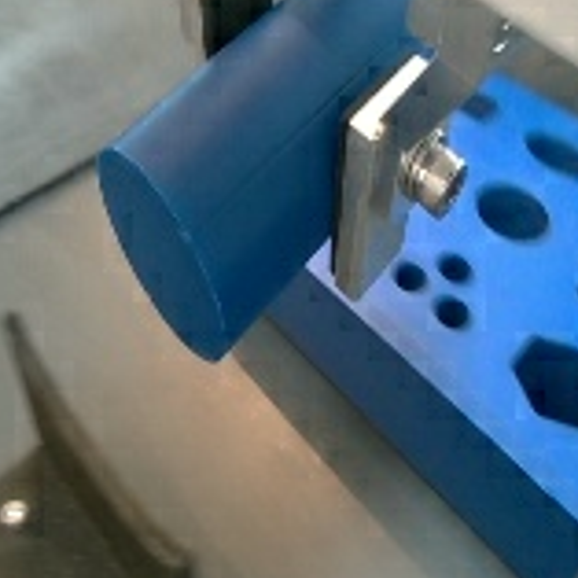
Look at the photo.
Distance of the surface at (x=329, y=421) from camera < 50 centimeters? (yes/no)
Yes.
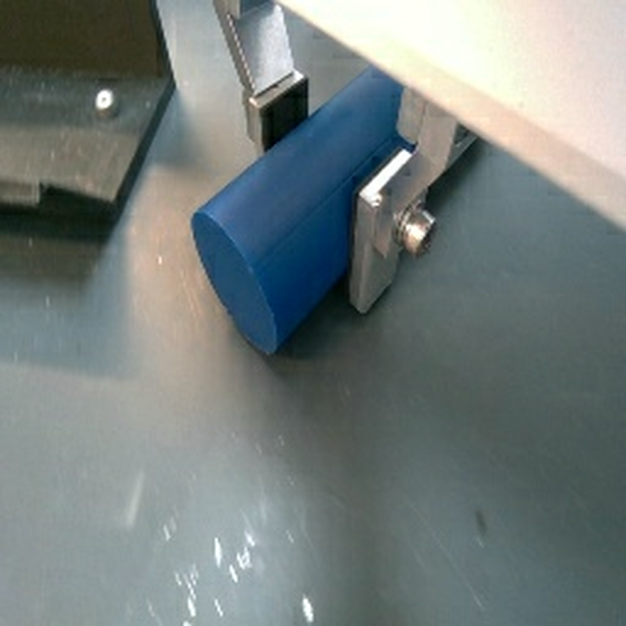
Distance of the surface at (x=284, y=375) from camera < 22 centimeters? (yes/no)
Yes.
